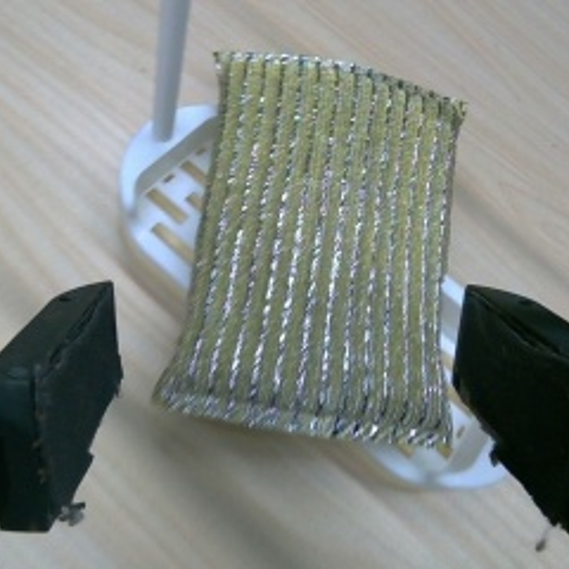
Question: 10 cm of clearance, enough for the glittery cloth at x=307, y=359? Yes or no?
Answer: yes

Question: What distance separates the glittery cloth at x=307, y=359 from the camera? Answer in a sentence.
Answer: The glittery cloth at x=307, y=359 lies at roughly 15.3 cm from the camera.

